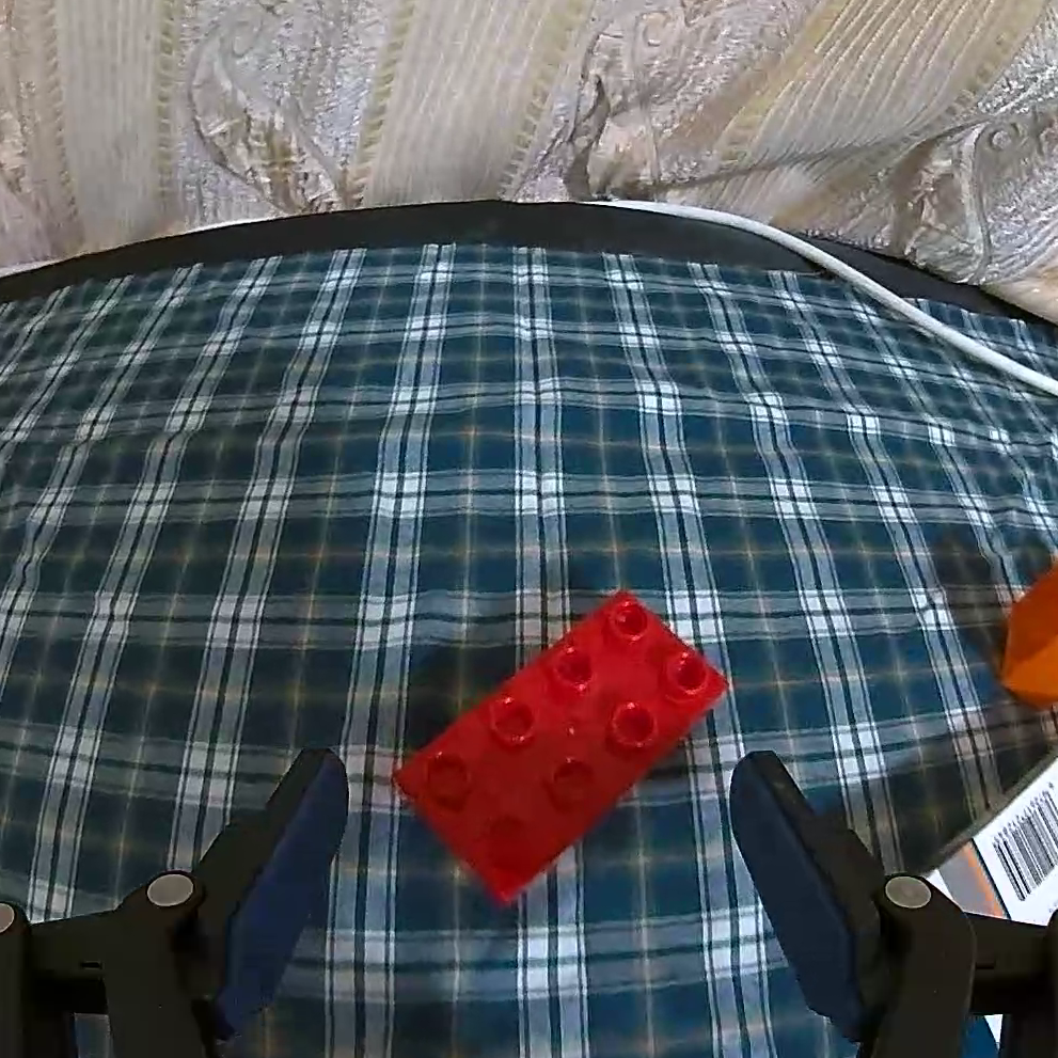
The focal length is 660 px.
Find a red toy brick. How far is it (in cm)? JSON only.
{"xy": [523, 772], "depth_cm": 11.6}
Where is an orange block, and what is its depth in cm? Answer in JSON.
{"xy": [1057, 627], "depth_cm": 13.3}
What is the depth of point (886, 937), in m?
0.065
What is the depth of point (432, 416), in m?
0.192
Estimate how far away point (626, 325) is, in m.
0.227
